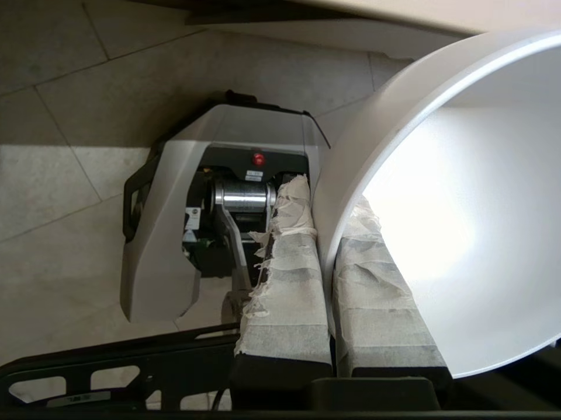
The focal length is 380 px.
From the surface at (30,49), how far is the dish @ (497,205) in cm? 106.7 cm
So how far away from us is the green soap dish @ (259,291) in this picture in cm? I can't see the green soap dish here.
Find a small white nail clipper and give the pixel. I can't find the small white nail clipper in this picture.
